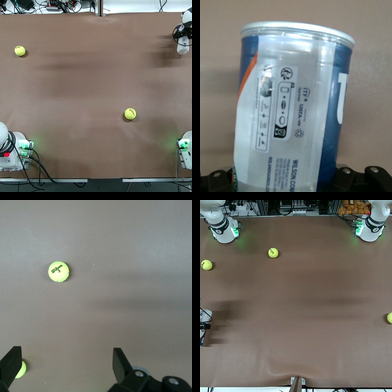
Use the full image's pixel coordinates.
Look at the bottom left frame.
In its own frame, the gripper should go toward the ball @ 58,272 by 1.9 inches to the left and 4.5 inches up.
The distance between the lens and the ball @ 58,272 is 19.6 inches.
